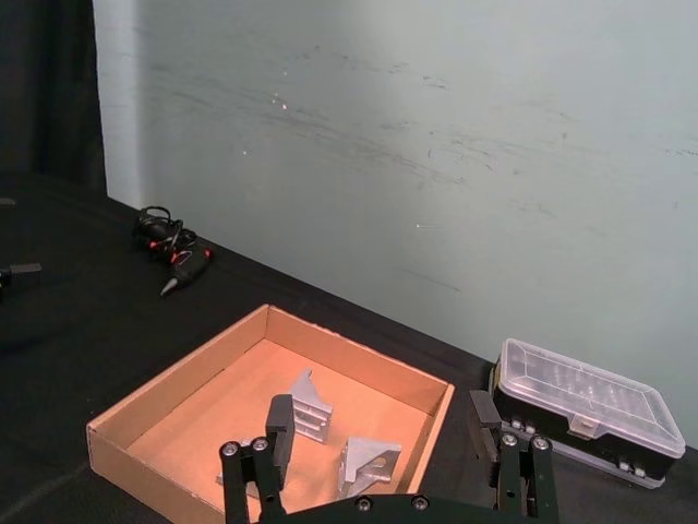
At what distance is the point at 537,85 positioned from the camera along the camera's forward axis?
2.064 ft

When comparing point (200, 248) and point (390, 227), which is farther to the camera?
point (390, 227)

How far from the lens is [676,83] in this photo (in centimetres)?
55.7

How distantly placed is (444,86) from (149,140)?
2.334 feet

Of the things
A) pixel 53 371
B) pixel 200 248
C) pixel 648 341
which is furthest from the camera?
pixel 648 341

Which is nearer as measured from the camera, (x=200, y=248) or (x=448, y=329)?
(x=200, y=248)

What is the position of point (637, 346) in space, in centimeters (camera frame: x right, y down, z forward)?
(45.7, 13.2, 67.2)

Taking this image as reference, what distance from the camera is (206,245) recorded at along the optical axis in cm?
61.4

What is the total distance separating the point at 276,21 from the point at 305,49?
3.17 inches

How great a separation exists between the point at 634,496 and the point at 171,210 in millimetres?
1027

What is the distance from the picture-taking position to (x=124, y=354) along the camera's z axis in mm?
391

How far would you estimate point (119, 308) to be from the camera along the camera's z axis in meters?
0.45

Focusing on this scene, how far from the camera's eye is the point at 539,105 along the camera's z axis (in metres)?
0.64

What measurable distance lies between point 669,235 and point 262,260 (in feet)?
2.46

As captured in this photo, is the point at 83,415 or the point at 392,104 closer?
the point at 83,415

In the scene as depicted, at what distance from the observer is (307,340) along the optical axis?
43.1cm

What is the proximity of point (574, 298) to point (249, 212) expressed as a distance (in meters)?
0.66

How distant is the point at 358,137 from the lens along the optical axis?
2.562 ft

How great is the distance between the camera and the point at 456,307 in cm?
79.5

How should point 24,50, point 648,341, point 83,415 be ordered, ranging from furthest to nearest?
point 24,50, point 648,341, point 83,415

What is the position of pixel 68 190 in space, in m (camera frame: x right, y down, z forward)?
(-0.455, -0.118, 0.692)

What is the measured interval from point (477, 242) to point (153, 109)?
2.582ft

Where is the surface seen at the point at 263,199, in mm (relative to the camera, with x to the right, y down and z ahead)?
(-181, -137, 920)
